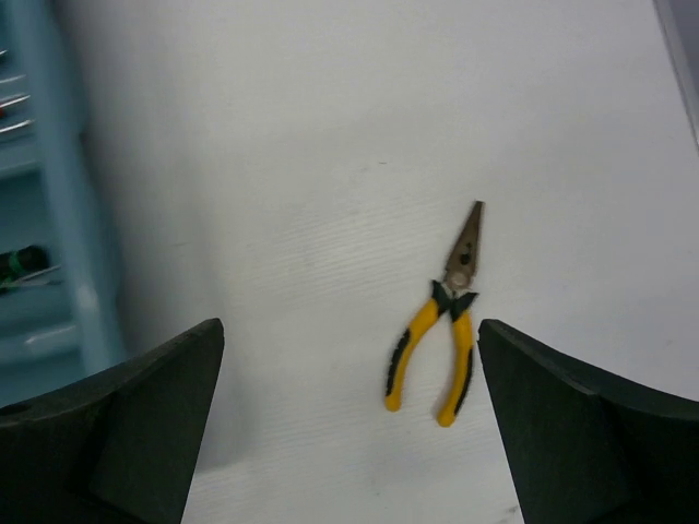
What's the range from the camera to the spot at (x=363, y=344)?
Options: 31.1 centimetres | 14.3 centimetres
31.1 centimetres

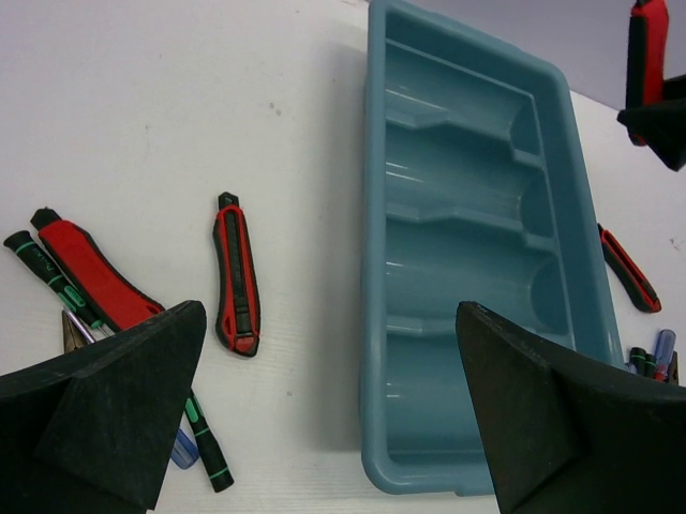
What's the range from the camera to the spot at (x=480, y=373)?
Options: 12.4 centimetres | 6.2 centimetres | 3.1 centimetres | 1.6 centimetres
12.4 centimetres

